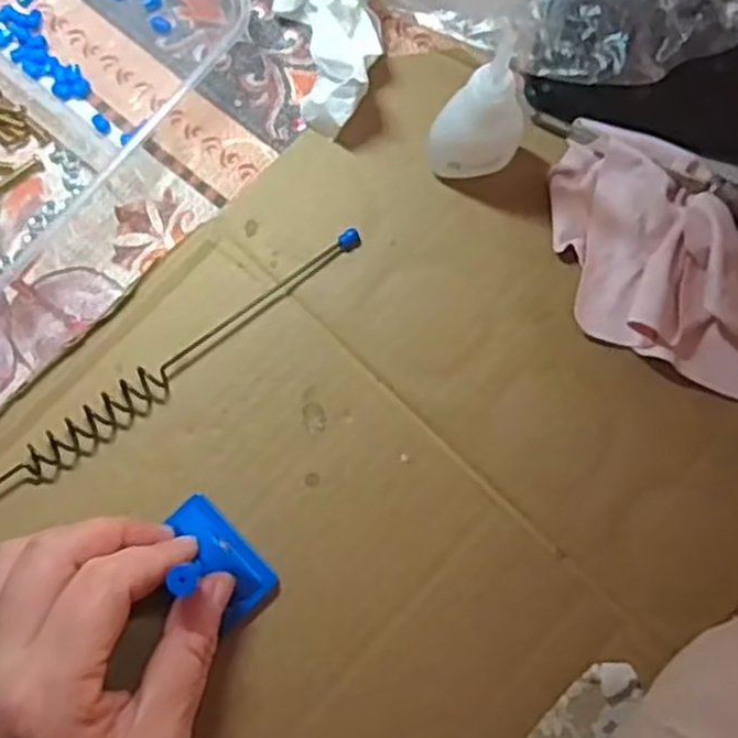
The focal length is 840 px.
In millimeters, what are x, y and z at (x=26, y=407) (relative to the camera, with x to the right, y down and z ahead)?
(-129, 14, 315)

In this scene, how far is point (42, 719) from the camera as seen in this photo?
0.235 metres

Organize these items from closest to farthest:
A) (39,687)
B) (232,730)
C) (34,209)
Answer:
1. (39,687)
2. (232,730)
3. (34,209)

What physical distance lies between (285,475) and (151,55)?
7.28 inches

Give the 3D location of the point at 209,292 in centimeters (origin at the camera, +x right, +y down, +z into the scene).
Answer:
(-6.2, -3.0, 32.7)

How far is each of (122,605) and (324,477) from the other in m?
0.090

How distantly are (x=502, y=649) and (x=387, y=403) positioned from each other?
0.323ft

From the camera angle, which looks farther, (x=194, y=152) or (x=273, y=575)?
(x=194, y=152)

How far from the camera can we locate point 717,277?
31.2 cm

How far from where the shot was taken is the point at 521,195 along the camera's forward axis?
334mm

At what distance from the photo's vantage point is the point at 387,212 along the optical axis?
0.334 meters

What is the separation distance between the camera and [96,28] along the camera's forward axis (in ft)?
1.145

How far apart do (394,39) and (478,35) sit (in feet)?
0.121

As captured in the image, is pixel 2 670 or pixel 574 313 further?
pixel 574 313

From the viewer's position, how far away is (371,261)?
332 mm

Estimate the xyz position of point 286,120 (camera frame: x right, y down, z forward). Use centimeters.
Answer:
(-3.4, -10.3, 34.3)

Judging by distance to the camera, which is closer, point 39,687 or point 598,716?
point 39,687

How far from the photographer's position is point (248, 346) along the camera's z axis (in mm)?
324

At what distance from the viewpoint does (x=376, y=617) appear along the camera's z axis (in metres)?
0.311

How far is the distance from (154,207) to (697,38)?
0.740ft

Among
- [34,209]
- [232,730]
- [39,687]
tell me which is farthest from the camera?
[34,209]

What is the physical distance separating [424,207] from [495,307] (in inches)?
1.94

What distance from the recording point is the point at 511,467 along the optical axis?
320 millimetres
